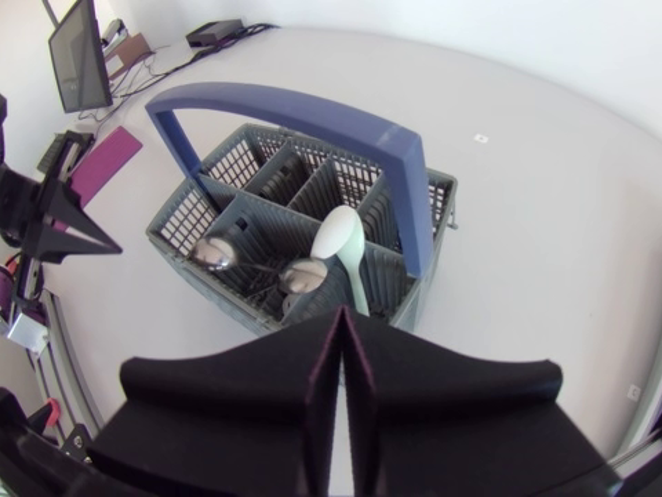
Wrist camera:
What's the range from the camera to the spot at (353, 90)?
It's 49.8 cm away.
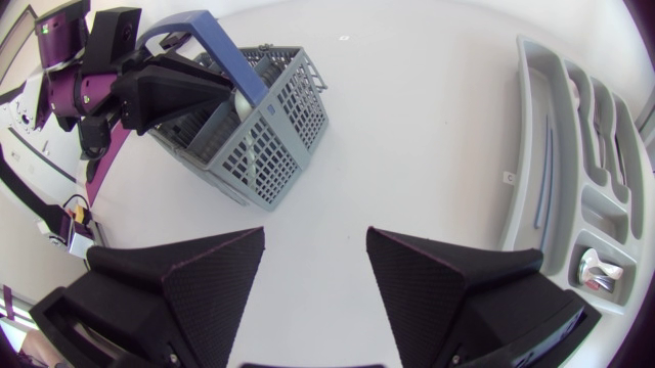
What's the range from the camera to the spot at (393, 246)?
It's 8.4 cm away.
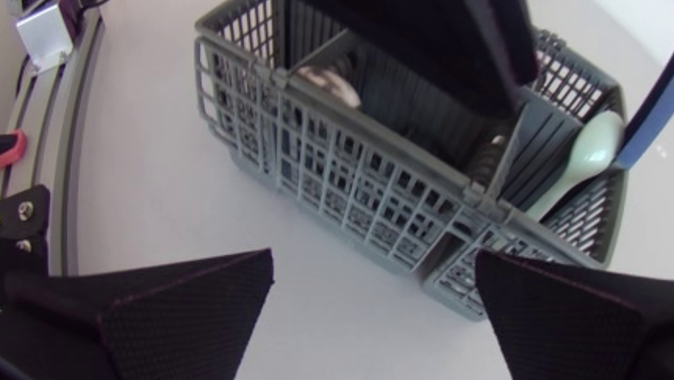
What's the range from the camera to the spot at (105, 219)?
It's 23.2 cm away.
